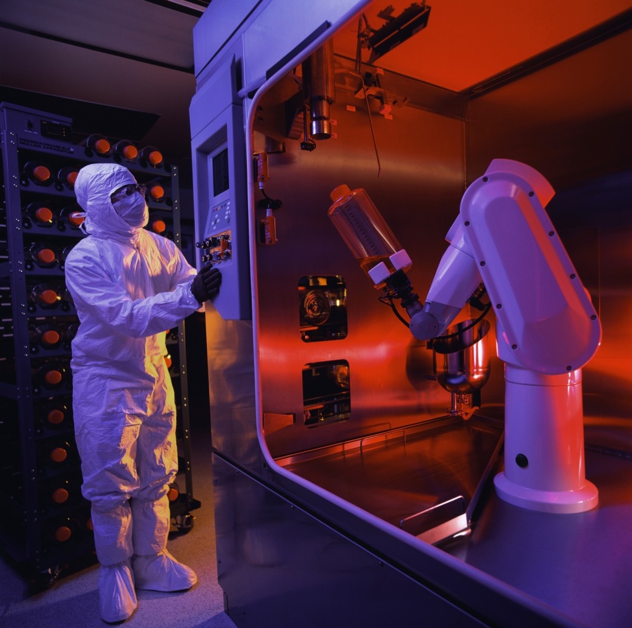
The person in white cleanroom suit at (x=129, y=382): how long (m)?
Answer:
about 1.72 meters
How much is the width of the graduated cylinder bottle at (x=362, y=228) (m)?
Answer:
about 0.13 meters
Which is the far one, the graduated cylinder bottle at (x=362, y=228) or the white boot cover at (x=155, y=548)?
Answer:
the white boot cover
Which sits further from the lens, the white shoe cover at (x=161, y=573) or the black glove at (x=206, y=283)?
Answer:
the white shoe cover
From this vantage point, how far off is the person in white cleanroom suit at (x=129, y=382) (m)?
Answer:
about 2.49 meters
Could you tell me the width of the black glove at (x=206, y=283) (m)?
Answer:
about 0.09 meters
